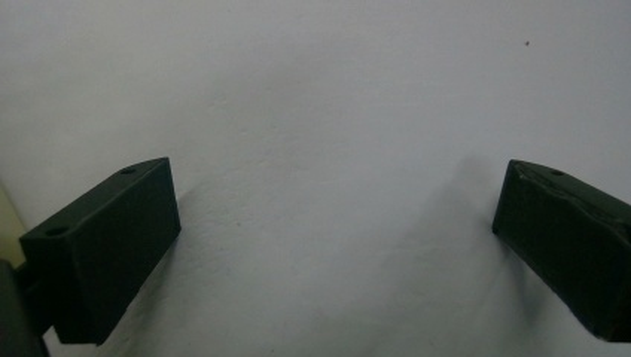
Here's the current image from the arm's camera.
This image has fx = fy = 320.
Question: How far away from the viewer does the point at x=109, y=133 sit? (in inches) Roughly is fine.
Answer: 4 in

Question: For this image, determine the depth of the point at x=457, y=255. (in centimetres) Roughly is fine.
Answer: 9 cm

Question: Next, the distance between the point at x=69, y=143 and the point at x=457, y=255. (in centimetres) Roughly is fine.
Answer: 13 cm

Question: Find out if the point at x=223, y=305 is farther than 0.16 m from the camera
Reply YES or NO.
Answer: NO

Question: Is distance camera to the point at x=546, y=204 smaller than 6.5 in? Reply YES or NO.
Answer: YES

